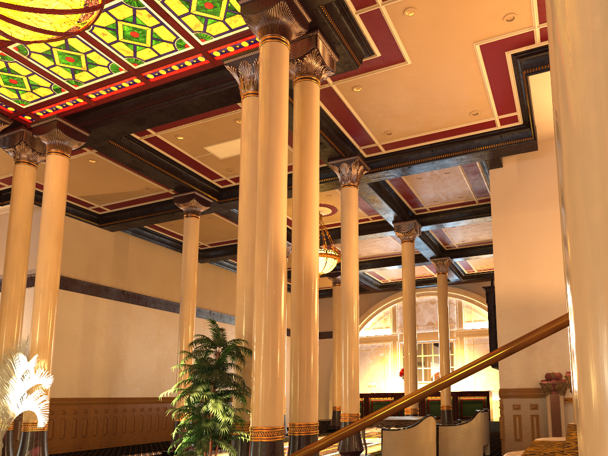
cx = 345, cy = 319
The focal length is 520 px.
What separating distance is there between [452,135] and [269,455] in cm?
738

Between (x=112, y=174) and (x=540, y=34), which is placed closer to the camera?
(x=540, y=34)

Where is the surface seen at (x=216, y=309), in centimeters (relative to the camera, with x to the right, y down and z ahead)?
(-460, -39, 1849)

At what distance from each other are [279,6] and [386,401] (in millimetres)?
15407

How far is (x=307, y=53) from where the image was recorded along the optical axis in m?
6.66

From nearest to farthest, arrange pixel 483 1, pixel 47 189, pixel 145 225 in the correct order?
1. pixel 483 1
2. pixel 47 189
3. pixel 145 225

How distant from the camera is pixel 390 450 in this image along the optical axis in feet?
28.0

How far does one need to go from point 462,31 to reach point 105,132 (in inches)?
243

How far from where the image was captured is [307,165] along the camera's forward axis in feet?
21.6

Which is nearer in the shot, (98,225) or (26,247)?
(26,247)

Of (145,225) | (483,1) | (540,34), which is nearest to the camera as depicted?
(483,1)

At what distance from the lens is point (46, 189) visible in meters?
8.57

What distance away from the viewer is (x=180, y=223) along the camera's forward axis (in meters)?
14.7

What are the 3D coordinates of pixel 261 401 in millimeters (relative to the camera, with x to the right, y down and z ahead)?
(-856, 853, 5393)

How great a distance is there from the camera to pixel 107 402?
13.9 metres

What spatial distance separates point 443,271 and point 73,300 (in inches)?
442

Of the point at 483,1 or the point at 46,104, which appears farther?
the point at 46,104

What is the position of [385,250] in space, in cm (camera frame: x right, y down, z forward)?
(137, -239, 1769)

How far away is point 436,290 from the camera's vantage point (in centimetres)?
2222

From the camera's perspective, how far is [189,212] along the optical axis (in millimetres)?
11764

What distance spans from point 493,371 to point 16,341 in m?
17.0

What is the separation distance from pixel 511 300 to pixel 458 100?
3.94 metres

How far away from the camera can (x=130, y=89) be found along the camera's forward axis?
8.31 meters
